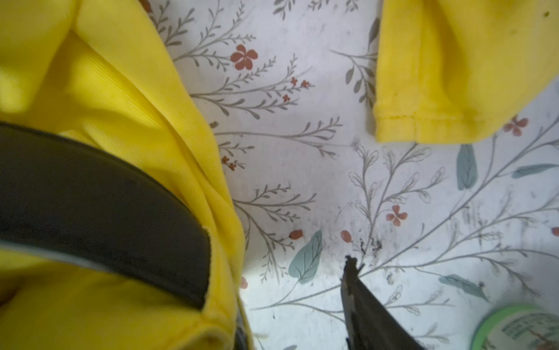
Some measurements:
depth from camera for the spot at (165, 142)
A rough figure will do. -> Around 10 centimetres
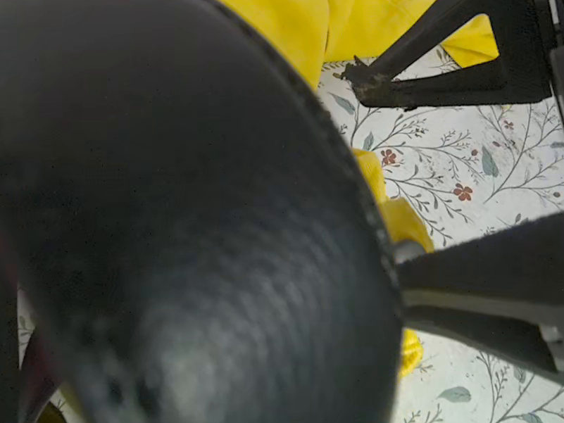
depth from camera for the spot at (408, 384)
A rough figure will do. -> Around 36 centimetres
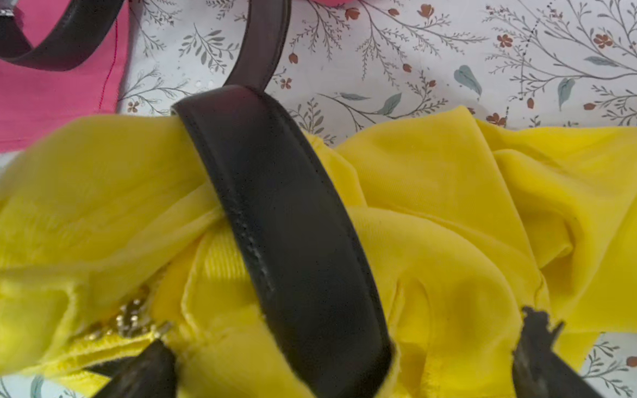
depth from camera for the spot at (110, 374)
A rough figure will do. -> Around 11 centimetres
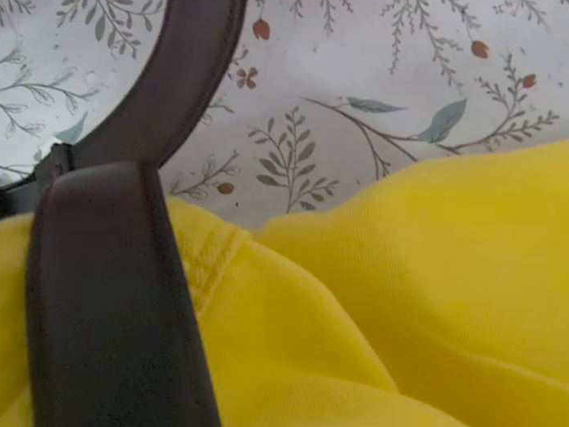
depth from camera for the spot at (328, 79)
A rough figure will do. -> Around 28 centimetres
